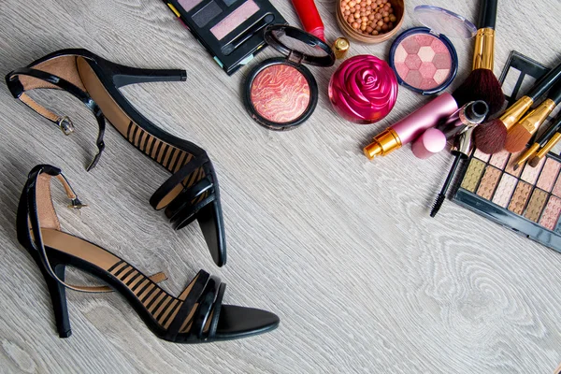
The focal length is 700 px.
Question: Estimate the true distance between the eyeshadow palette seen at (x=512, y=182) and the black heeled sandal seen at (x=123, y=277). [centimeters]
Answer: 34.9

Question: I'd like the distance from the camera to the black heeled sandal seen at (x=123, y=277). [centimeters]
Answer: 58.7

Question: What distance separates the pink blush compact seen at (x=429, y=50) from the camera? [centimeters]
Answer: 63.0

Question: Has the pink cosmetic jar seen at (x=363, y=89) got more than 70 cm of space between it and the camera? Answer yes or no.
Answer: no

